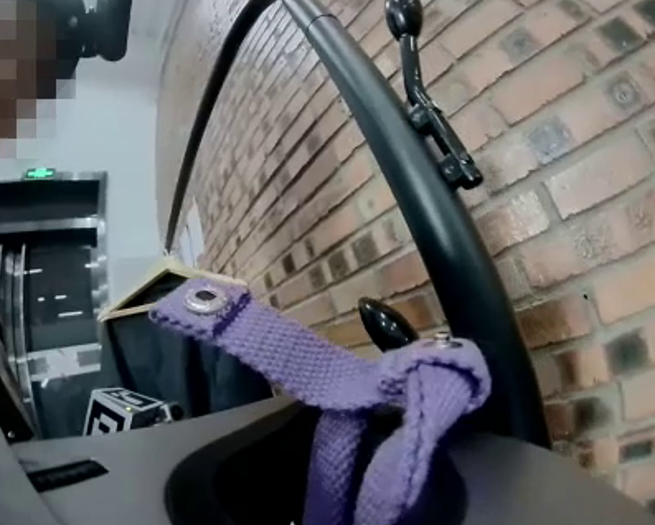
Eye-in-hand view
How far is point 439,60 from me, looking through this camera? A rough figure will do.
288 millimeters
what is distance between the round knob seen at 386,324 and the black curved coat rack pole seen at 434,225
A rough figure will do.
55 millimeters
How far does the camera sit from the black curved coat rack pole seen at 434,225? A rough figure will do.
104 millimeters
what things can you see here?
there's a purple woven strap, black curved poles, a hanger with dark clothing, a brick wall, a doorway and a green lit sign.
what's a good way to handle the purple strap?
grip the fabric and lift it gently so it doesn't snag
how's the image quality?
a bit soft, with a pixelated patch top left
Is the round knob seen at 386,324 less than 90 millimeters away from where the picture was taken? True or false?
false
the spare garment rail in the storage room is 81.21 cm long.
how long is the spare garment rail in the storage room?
the spare garment rail is 81.21 cm long.
